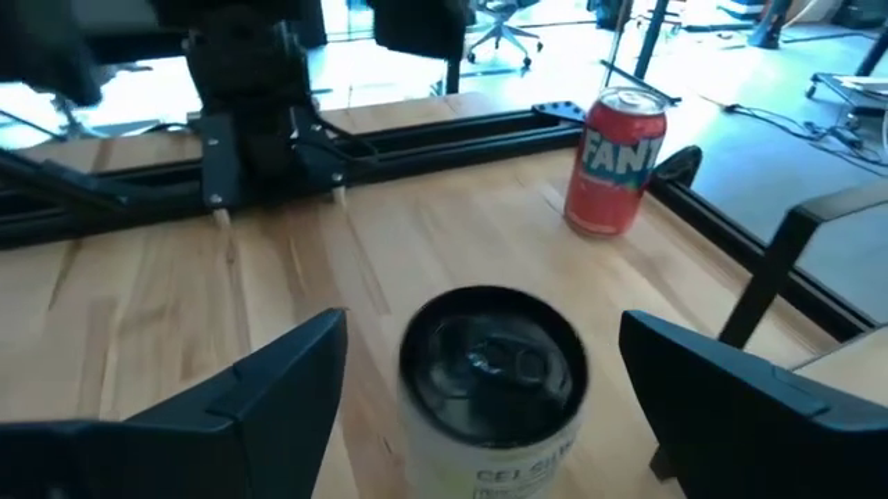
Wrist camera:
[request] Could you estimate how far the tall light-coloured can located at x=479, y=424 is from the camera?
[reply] approximately 116 millimeters
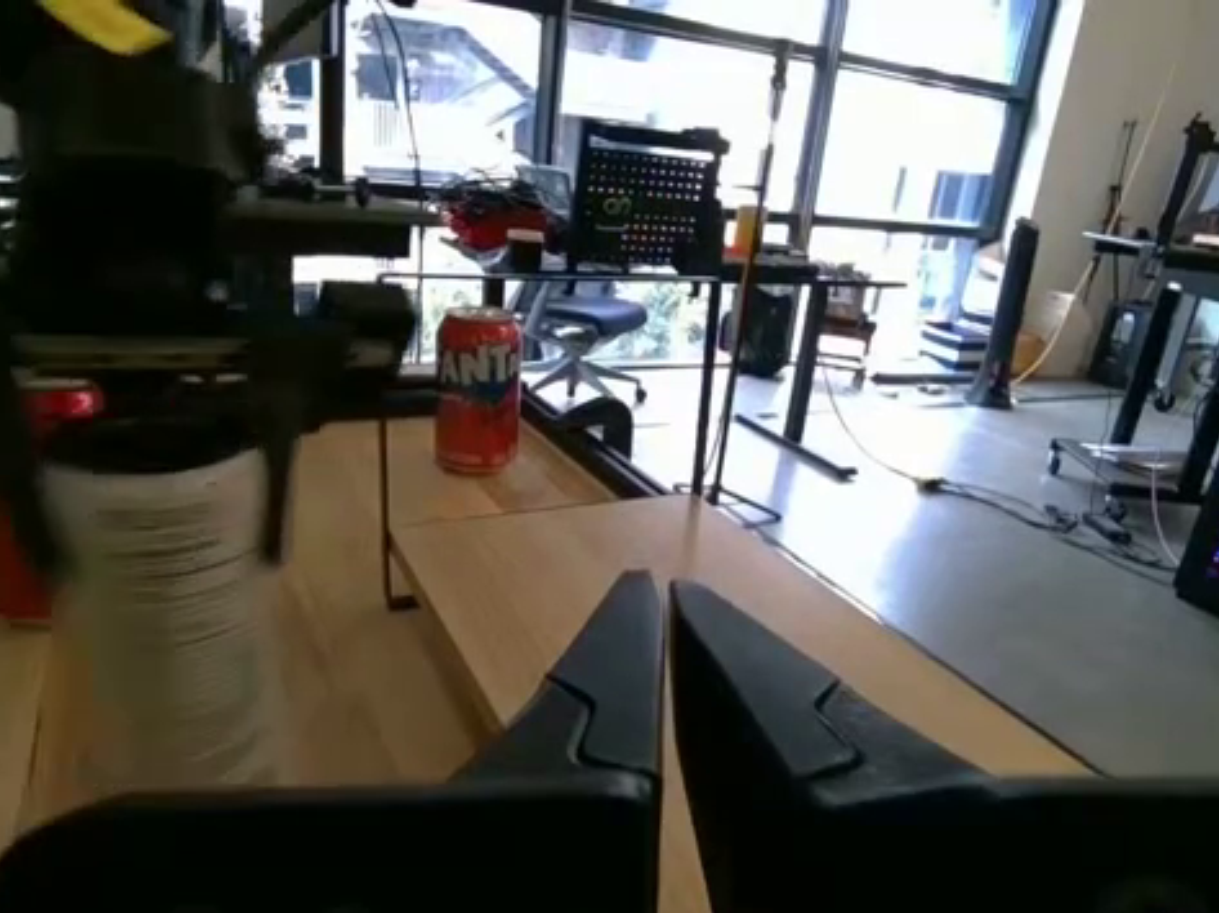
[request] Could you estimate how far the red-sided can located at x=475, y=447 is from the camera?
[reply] approximately 642 millimeters
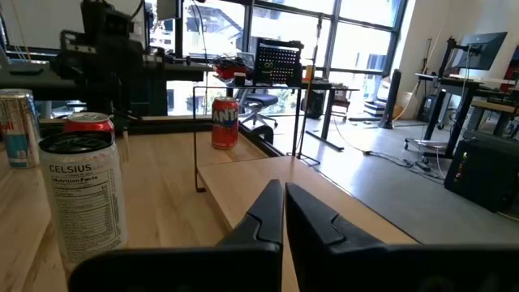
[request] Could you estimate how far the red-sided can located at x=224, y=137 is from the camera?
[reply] approximately 638 millimeters
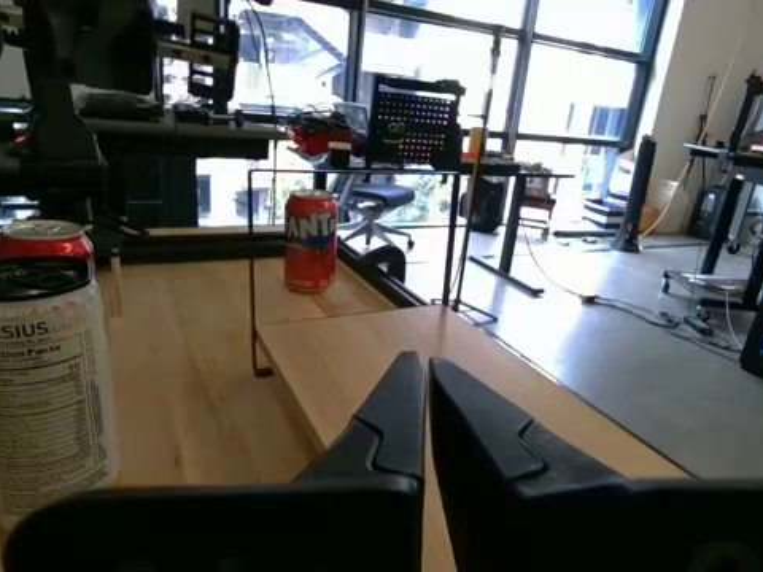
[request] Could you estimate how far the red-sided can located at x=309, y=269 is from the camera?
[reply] approximately 638 millimeters
